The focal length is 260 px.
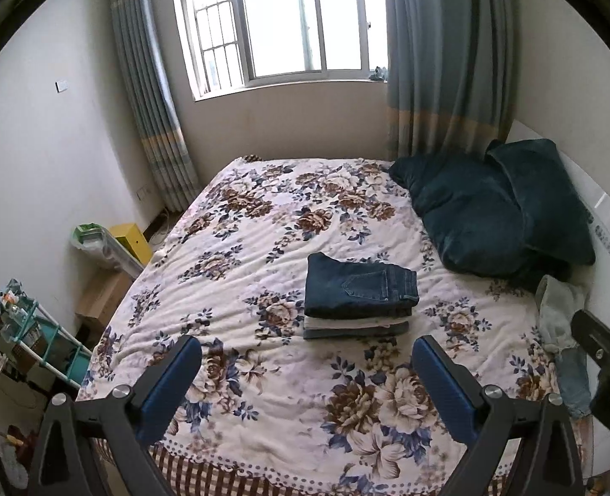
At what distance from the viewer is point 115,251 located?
1321mm

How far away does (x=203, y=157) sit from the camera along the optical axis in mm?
1971

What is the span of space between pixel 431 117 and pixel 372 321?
54.09 inches

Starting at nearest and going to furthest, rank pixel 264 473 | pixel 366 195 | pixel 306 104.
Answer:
pixel 264 473
pixel 366 195
pixel 306 104

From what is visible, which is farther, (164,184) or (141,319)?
(164,184)

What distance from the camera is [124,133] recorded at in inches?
61.07

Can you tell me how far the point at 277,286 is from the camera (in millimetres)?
869

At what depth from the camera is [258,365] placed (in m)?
0.663

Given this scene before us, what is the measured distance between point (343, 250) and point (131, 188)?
1852 mm

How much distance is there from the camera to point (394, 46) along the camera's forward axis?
1.096 meters

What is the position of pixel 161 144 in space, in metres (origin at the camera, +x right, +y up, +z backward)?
(-1.163, 0.852, -1.735)

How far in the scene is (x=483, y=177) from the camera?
0.860 metres

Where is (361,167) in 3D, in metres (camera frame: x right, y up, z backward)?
(0.329, 0.469, -1.424)

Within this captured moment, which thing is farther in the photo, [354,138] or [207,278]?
[354,138]

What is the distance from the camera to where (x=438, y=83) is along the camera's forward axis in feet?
3.846

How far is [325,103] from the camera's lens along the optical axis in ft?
4.949

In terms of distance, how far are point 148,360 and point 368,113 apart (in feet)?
5.786

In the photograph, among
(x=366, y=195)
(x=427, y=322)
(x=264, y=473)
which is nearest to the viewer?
(x=264, y=473)

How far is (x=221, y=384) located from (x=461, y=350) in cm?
70.8

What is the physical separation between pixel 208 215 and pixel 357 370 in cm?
102.0

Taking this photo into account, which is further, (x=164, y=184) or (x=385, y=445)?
(x=164, y=184)

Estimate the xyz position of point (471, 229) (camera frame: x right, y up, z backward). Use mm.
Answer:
(592, 73, -777)

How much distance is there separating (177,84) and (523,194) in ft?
7.440
